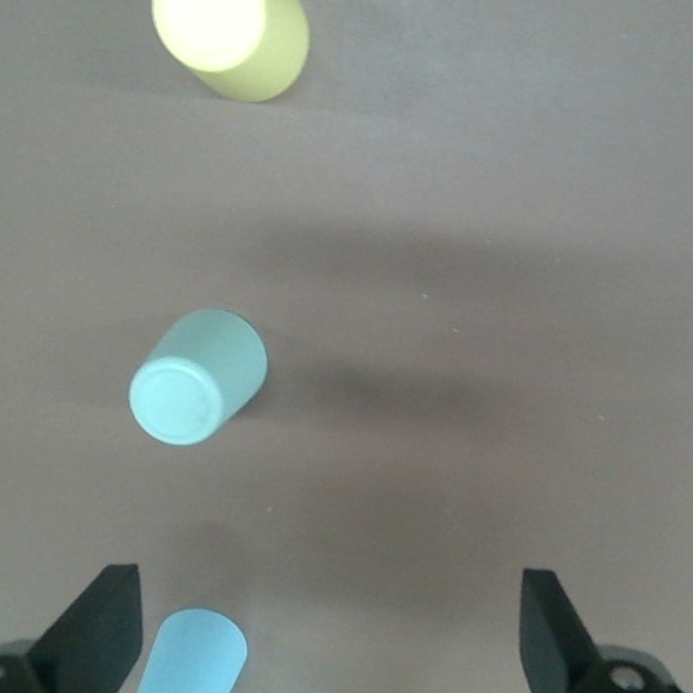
How far is the mint cup at (195, 377) beyond where the jaws currently end, along the gripper axis? I need it in millimeters. Answer in a sentence.
Moving straight along its axis, the tool tip reaches the level of the mint cup at (195, 377) after 212 millimeters.
Please give the three-axis offset from the jaws to the yellow cup at (229, 22). I need it in millimeters. Answer in a sentence.
In the tool frame, the yellow cup at (229, 22) is offset from the fingertips by 62 millimeters to the left, 202 millimeters up and 176 millimeters forward.
Along the direction of approach, how far does the blue cup at (189, 680) lie ahead of the tips? I need it in millimeters. Answer in a sentence.
Looking down the gripper's axis, the fingertips are behind the blue cup at (189, 680) by 283 millimeters.
